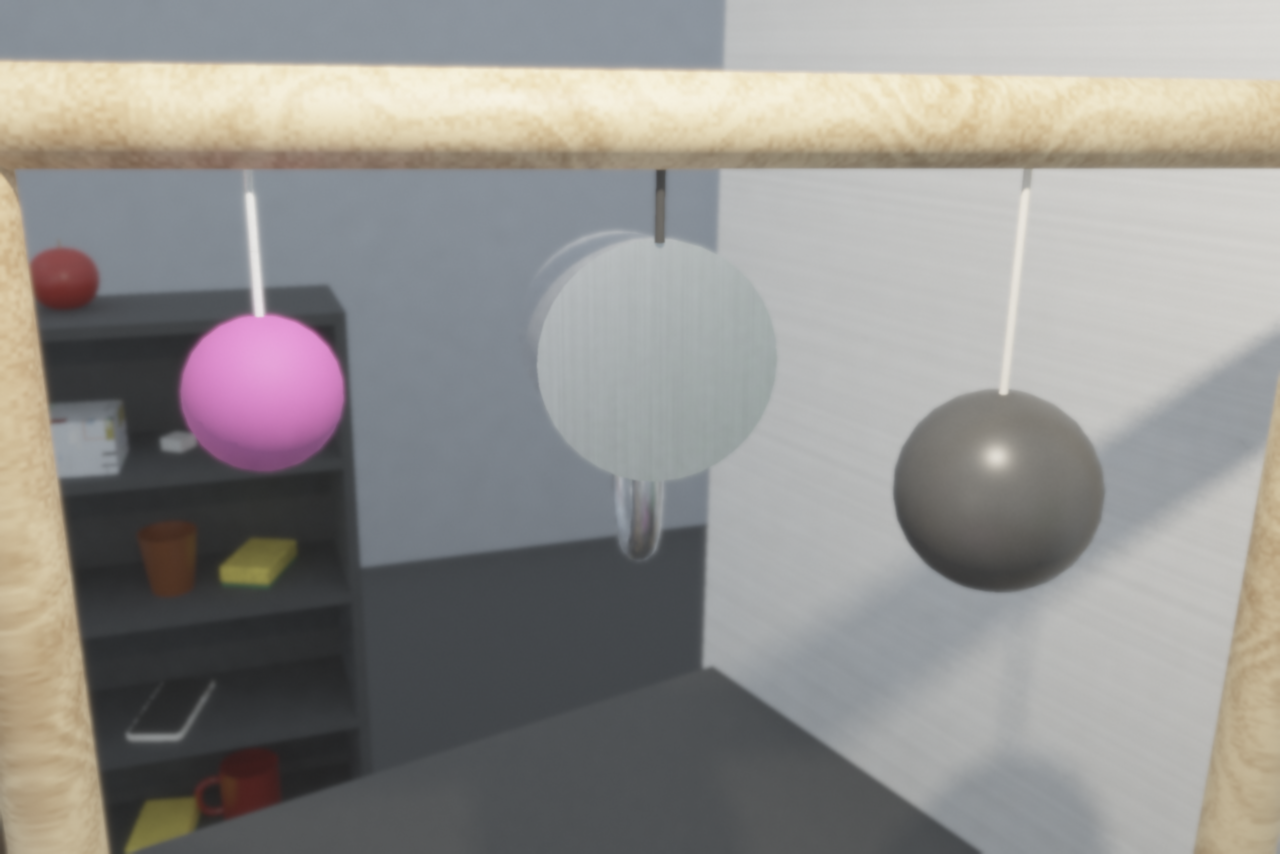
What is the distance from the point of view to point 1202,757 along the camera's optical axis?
0.561 metres

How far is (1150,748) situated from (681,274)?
1.302ft

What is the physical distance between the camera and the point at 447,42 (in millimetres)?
2789

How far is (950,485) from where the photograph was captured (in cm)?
35.6

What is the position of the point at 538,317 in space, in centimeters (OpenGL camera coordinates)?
(-3.0, 3.2, -35.1)

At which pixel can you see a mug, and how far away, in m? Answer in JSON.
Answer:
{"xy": [647, 364], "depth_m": 0.342}

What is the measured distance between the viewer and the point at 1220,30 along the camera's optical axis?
50.2cm

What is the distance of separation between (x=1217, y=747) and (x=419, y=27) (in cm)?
264.9

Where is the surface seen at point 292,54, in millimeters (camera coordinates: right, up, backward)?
(-782, 838, -2680)

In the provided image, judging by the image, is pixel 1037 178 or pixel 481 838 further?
pixel 481 838

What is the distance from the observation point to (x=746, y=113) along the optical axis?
31.7 centimetres

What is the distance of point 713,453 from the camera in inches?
13.81

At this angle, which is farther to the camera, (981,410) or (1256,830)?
(1256,830)

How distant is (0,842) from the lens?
163.4 centimetres

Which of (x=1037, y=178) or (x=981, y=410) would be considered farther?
(x=1037, y=178)

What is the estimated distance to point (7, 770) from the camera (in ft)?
1.098

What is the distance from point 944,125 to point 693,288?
0.269 ft

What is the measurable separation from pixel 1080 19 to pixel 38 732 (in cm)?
51.5
